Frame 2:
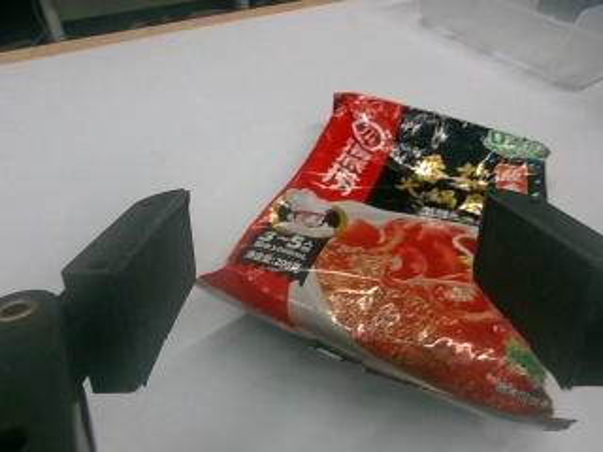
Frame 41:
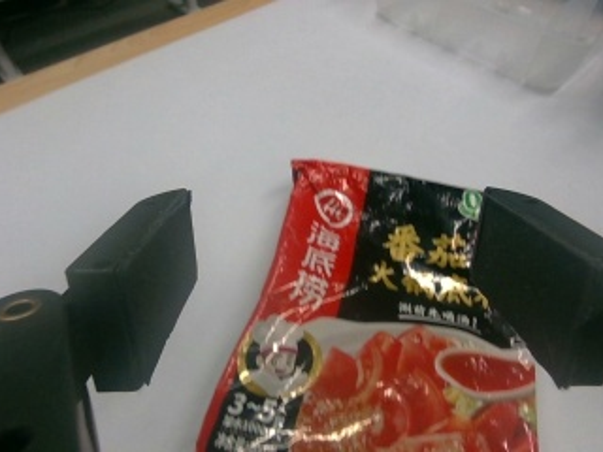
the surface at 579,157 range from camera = 12.5 inches.
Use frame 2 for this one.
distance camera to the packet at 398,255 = 7.3 inches.
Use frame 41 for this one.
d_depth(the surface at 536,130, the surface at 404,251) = 3.6 inches.
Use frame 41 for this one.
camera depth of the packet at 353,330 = 8.0 inches.
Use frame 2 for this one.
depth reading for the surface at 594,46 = 14.2 inches.
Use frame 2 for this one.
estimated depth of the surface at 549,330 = 3.1 inches.
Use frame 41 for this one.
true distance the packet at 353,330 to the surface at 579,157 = 9.9 inches.
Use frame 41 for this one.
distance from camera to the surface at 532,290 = 3.2 inches.
